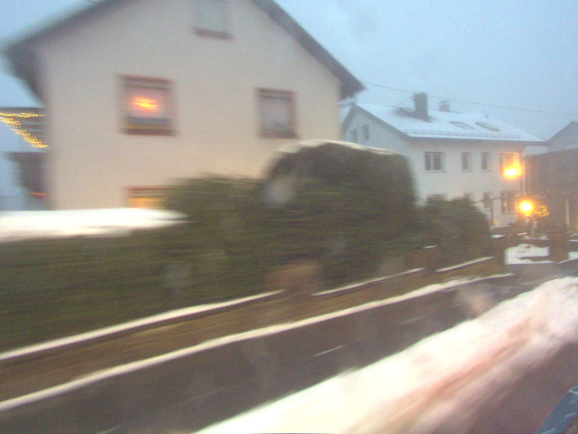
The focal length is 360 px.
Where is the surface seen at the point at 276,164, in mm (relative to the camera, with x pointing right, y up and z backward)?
(-209, 853, -6092)

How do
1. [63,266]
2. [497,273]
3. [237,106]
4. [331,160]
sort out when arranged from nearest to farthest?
1. [237,106]
2. [63,266]
3. [331,160]
4. [497,273]

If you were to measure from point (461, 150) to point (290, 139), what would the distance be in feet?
61.3

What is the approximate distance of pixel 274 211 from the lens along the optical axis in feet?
14.8

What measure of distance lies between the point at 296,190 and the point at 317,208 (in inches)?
19.9

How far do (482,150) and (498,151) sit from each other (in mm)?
1624

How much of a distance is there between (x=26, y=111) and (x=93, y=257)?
34.8ft

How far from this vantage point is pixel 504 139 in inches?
1010

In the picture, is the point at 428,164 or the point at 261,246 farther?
the point at 428,164

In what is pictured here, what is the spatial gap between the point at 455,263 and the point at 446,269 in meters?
0.68

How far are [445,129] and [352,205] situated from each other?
74.9 ft

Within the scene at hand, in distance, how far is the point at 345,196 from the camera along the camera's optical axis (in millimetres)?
5329

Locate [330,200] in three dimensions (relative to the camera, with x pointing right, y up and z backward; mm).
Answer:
(595, 227, -5142)

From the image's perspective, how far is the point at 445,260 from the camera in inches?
290

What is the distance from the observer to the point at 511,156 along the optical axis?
1109 inches

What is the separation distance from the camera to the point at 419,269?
21.3 ft

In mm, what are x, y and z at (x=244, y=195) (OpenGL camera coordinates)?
(-552, 257, -4424)

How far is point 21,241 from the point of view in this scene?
9.66 ft

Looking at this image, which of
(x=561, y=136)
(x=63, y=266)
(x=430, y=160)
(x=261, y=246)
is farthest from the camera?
(x=561, y=136)

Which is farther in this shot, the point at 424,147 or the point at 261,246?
the point at 424,147

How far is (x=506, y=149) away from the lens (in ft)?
87.5

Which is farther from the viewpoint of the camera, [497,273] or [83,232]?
[497,273]

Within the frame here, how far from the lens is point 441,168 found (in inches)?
963
